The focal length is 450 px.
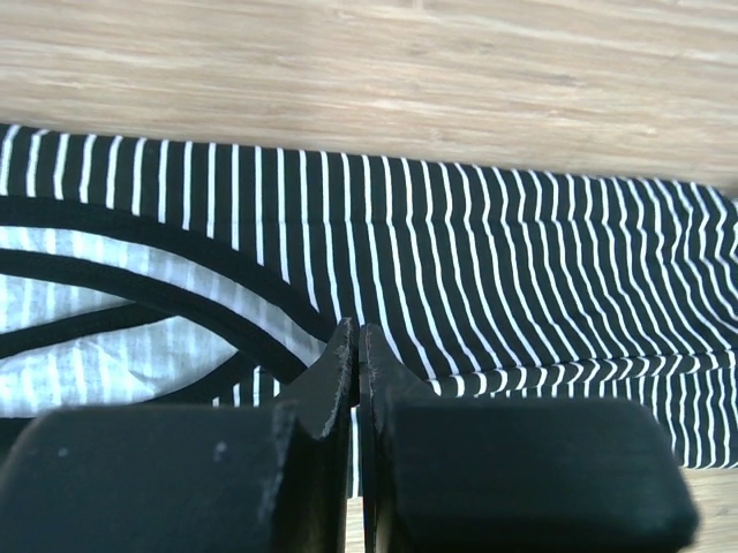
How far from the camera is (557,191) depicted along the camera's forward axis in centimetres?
23.7

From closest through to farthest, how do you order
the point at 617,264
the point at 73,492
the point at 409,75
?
the point at 73,492 < the point at 409,75 < the point at 617,264

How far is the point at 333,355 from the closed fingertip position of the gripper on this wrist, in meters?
0.038

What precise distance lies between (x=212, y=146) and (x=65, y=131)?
0.201 ft

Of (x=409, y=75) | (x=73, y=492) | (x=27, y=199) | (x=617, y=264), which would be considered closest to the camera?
(x=73, y=492)

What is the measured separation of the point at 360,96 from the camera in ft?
0.710

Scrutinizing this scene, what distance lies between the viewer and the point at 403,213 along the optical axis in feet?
0.725

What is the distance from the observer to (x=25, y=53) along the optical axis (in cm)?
18.6

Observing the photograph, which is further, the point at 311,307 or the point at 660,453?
the point at 311,307

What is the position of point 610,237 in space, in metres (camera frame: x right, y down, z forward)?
(0.131, -0.022, 0.245)

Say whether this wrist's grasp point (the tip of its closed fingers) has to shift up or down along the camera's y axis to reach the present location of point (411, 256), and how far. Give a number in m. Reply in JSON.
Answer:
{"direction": "up", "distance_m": 0.029}

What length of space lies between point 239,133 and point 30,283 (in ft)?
0.360

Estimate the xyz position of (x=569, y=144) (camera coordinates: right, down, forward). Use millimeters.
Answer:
(107, -72, 242)

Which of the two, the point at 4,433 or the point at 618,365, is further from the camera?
the point at 618,365

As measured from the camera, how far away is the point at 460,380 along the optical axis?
219 mm

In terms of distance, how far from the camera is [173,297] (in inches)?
7.68

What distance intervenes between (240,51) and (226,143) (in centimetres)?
4.2

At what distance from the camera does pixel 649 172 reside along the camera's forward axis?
10.00 inches

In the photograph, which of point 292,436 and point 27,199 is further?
point 27,199

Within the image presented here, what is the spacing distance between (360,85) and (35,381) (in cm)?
19.7

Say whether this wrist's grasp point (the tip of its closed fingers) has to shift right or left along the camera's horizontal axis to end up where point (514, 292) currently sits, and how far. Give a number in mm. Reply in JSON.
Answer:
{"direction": "right", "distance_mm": 78}

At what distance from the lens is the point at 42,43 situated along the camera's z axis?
0.614 feet

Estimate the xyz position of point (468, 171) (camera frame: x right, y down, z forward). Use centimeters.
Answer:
(5.0, -5.5, 22.9)

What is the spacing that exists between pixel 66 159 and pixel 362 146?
129 mm

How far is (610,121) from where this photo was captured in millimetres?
246

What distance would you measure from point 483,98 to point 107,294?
0.201 m

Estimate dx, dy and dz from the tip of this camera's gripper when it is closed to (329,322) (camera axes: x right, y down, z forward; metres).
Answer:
(-0.016, 0.002, 0.063)
